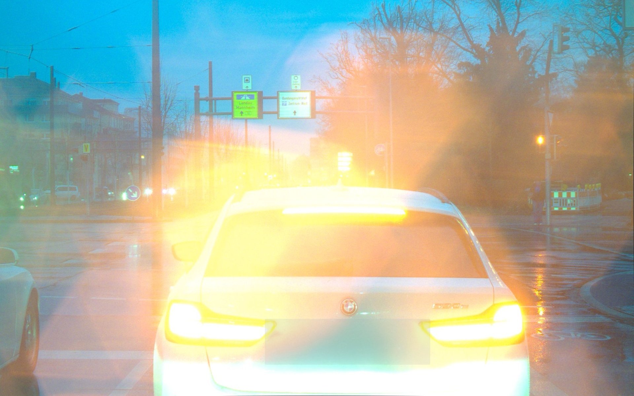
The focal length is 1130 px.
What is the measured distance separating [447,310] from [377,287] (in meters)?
0.32

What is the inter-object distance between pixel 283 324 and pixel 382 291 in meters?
0.45

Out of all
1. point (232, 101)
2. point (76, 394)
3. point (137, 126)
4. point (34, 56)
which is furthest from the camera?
point (232, 101)

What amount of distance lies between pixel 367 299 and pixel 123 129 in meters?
40.6

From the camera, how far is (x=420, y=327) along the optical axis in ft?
15.9

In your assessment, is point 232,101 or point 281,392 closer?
point 281,392

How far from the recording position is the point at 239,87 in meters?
69.2

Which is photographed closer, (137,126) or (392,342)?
(392,342)

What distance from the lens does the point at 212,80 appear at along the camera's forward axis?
226ft

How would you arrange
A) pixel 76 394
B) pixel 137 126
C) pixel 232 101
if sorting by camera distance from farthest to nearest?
pixel 232 101, pixel 137 126, pixel 76 394

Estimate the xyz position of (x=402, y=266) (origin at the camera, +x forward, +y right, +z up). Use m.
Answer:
(4.87, 0.38, -0.31)

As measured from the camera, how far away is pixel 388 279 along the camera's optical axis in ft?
16.2

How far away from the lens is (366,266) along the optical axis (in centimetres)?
490

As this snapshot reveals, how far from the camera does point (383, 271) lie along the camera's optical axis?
488 cm

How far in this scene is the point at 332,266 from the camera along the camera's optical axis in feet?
16.1

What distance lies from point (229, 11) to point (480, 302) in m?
65.0

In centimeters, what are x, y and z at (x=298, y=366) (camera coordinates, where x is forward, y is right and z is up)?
(484, -7, -73)

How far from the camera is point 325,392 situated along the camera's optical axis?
4838 mm

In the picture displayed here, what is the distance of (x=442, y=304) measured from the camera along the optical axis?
486cm

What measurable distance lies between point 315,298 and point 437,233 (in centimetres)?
59

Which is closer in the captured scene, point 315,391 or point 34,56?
point 315,391

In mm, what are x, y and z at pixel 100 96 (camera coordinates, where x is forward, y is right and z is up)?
(44421, -8407, 3791)

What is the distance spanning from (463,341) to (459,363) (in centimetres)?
10
